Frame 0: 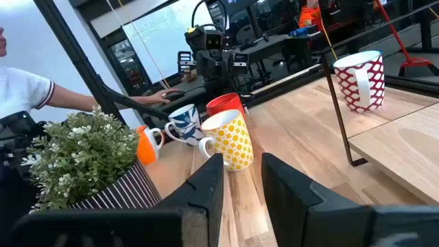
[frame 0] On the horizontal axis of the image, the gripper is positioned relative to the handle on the left.
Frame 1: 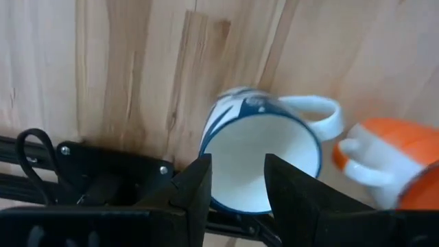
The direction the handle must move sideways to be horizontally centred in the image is left.
